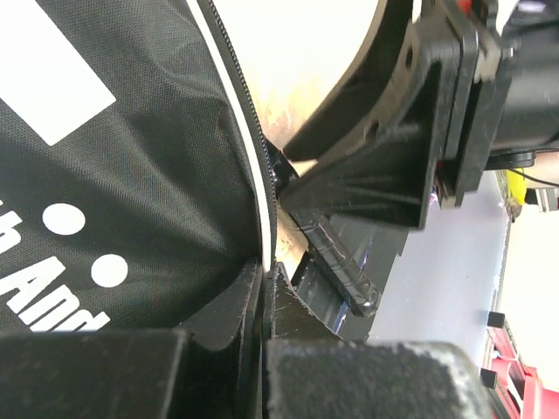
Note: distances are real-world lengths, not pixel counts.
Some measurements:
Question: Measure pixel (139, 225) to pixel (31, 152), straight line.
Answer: approximately 4.6 centimetres

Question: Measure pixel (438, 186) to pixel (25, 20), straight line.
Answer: approximately 18.7 centimetres

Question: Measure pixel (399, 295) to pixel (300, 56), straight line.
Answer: approximately 26.8 centimetres

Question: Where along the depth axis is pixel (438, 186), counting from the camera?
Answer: approximately 17.7 centimetres

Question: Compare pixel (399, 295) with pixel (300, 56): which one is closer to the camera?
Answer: pixel (300, 56)

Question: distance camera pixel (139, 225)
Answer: approximately 14.1 centimetres

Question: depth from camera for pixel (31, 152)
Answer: approximately 12.2 centimetres

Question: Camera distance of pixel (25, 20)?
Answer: approximately 11.6 centimetres

